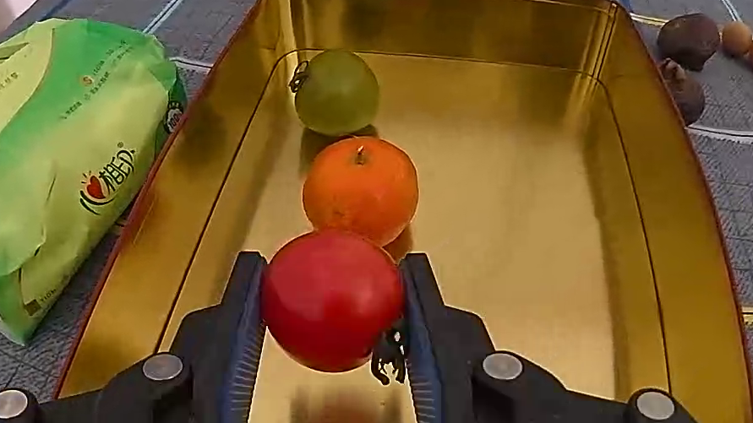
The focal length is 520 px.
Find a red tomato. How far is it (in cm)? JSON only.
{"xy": [330, 287], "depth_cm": 10.0}
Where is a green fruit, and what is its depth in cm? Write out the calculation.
Location: (335, 89)
Endpoints: (295, 102), (377, 83)
Apparent size = √((377 - 295)² + (102 - 83)²) = 84 px
Actual size ≈ 3.6 cm
Distance from the camera = focal length · actual size / apparent size = 520 · 3.6 / 84 = 22.3 cm
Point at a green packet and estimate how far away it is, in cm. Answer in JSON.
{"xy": [1, 188], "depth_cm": 16.1}
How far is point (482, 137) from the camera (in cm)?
23.0
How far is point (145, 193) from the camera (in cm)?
15.0
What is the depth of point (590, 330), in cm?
15.8
